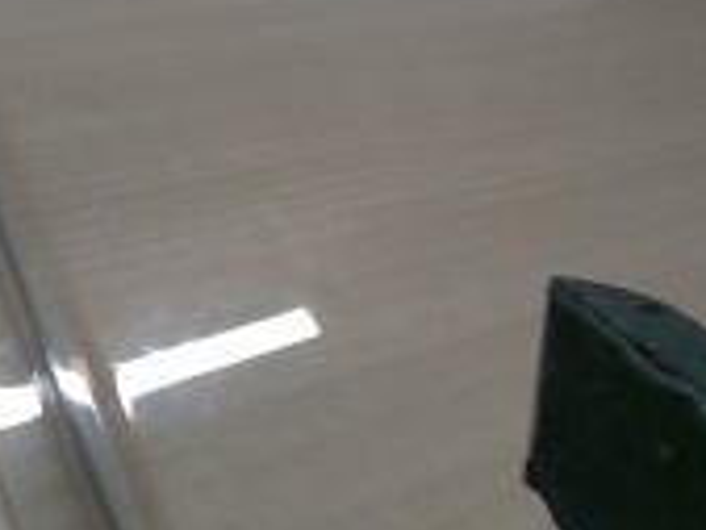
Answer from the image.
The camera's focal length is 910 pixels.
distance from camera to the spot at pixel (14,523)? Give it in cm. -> 11.9 cm
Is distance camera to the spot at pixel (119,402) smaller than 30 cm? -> Yes
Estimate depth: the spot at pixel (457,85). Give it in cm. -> 21.0 cm
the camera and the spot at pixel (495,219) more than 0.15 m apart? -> Yes
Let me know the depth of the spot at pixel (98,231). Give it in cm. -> 14.8 cm
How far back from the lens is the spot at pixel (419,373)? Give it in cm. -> 16.5 cm
